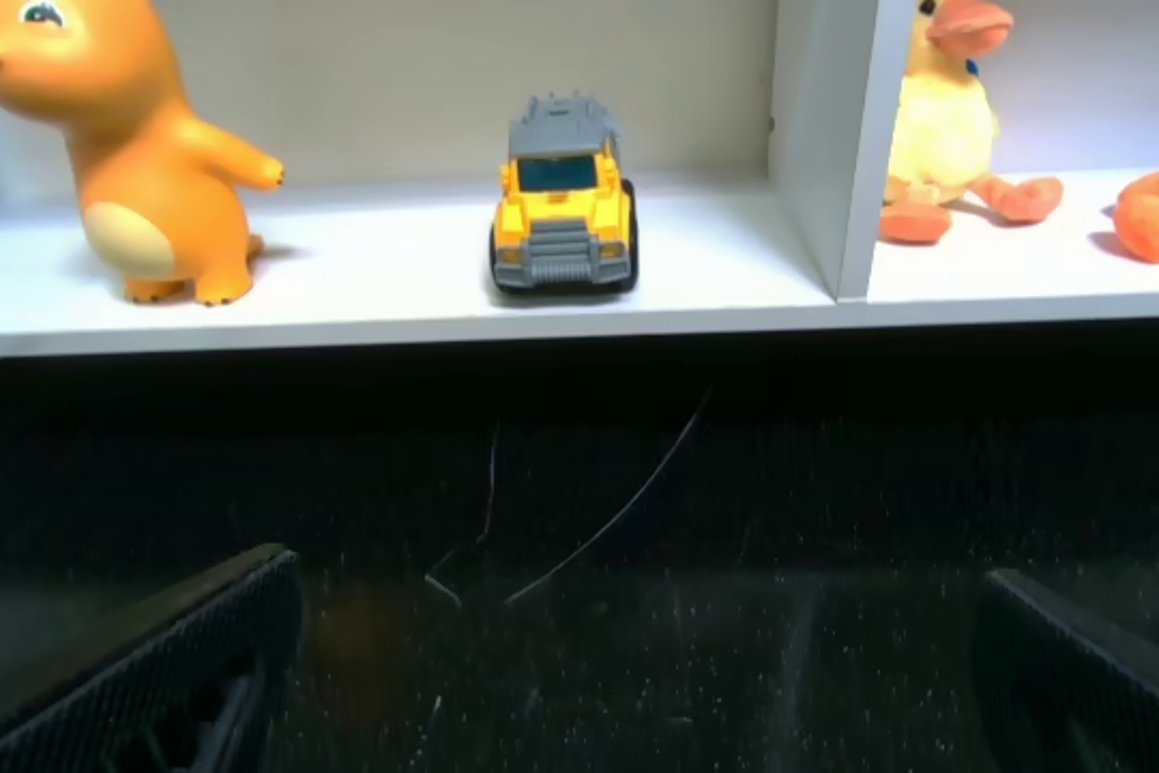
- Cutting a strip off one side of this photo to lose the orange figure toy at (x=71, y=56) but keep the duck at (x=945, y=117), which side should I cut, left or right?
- left
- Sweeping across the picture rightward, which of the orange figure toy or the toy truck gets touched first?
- the orange figure toy
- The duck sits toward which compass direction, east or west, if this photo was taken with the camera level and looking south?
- west
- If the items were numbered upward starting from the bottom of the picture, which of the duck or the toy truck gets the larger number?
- the duck
